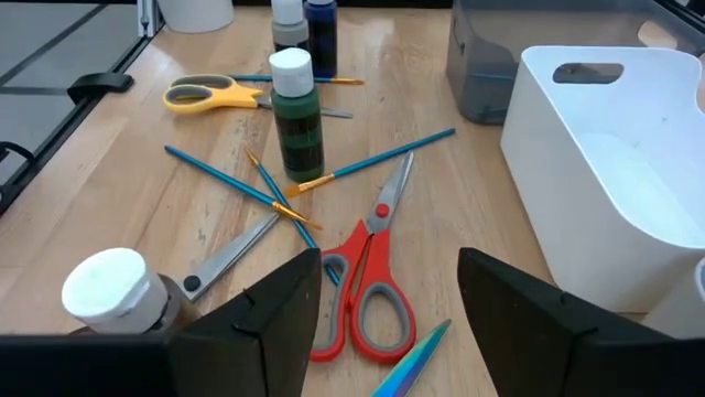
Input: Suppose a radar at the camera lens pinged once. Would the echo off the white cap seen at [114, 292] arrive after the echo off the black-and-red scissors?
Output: No.
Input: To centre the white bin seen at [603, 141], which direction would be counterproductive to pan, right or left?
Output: Left.
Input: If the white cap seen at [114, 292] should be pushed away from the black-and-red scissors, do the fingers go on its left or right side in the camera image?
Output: Right.
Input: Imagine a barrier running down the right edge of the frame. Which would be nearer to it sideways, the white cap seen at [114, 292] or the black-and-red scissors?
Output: The black-and-red scissors.
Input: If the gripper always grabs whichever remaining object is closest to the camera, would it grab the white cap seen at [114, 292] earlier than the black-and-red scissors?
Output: Yes.
